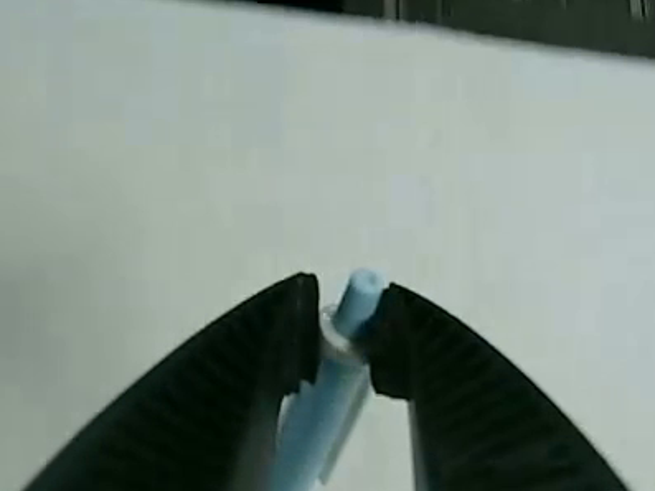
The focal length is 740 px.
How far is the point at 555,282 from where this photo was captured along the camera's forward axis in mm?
354

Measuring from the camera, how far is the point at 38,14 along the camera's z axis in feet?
1.29

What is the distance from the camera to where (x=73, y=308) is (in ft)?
1.08

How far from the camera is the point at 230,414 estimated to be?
10.1 cm

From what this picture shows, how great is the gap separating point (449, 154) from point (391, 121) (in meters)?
0.04

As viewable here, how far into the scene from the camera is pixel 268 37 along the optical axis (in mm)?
401

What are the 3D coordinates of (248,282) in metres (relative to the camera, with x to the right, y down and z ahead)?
(-0.036, 0.017, 0.340)

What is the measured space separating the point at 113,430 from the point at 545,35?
1.41 meters

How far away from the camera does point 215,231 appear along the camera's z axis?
349 millimetres

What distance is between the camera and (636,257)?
1.193 ft

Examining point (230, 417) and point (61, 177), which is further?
point (61, 177)

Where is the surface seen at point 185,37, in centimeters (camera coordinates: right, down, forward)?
(-7.5, -11.1, 39.6)

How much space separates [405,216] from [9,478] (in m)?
0.20

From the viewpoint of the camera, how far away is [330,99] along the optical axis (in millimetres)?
387

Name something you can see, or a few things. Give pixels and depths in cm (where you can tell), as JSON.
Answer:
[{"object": "pen", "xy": [317, 430]}, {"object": "table", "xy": [33, 135], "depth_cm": 36.2}]

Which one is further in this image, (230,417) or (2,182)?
(2,182)

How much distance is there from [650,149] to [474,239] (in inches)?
4.74

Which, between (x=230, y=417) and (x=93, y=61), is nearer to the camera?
(x=230, y=417)
